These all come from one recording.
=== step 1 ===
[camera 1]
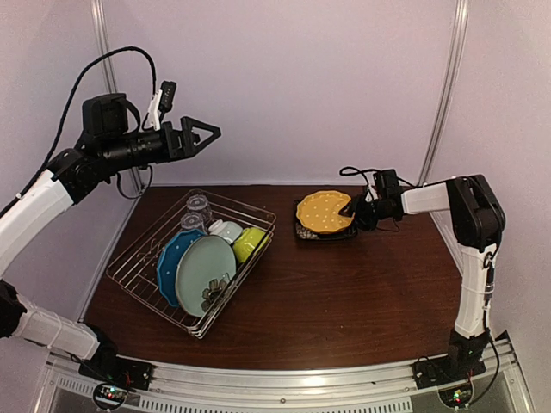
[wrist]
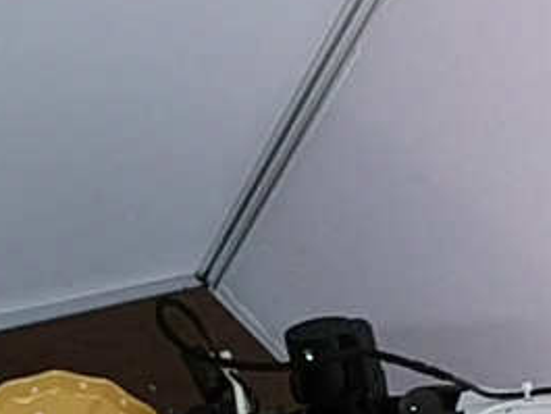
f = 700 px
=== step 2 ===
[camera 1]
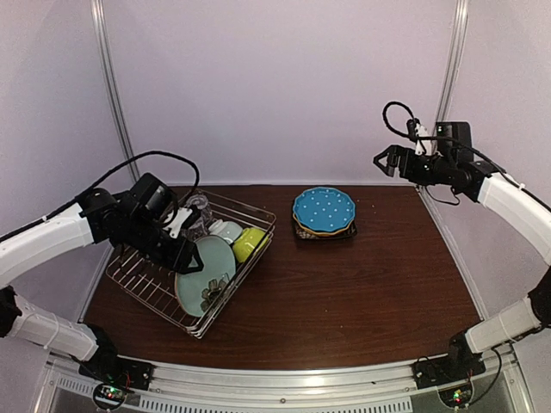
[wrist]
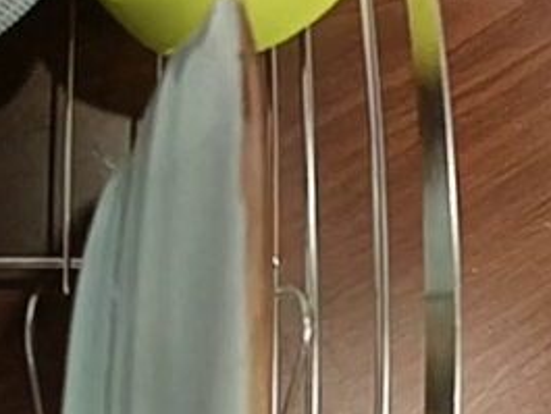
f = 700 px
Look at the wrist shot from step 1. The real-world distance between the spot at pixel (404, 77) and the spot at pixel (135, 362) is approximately 18.9 in.
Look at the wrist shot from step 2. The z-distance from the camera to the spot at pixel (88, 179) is 9.7 in.
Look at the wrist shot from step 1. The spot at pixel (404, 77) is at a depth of 34.3 in.
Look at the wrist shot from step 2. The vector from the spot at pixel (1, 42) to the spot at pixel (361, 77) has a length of 5.7 in.
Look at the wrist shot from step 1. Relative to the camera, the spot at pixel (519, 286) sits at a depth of 31.8 in.
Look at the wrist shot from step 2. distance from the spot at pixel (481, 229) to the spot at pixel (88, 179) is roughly 6.5 in
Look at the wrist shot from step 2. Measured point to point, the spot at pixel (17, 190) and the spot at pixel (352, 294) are 5.2 in apart.
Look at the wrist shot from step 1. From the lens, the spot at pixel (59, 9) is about 22.4 in away.
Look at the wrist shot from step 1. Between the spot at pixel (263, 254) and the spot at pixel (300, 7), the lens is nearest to the spot at pixel (300, 7).
